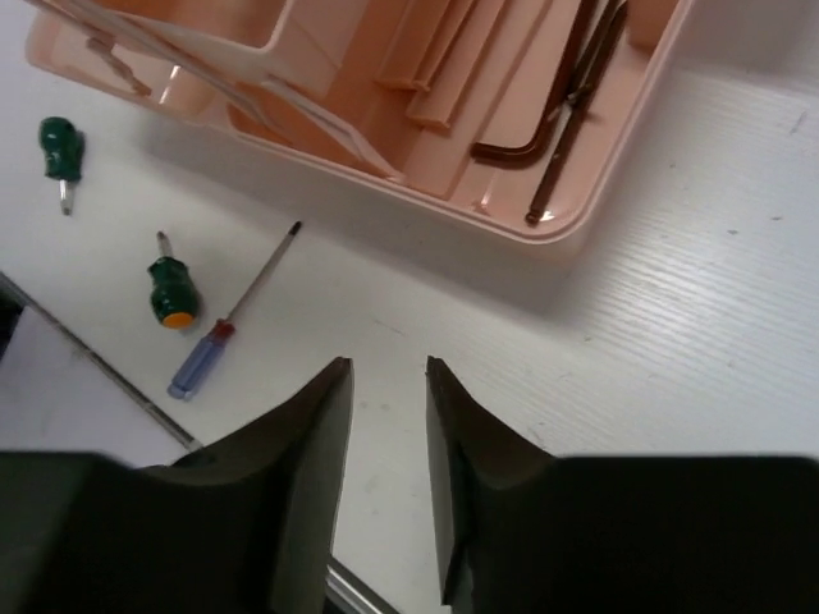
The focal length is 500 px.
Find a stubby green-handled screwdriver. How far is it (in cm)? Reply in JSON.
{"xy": [60, 140], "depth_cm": 48.5}
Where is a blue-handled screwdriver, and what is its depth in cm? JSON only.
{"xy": [192, 376], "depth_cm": 39.5}
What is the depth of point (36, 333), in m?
0.489
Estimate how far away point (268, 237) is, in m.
0.400
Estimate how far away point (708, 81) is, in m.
0.293
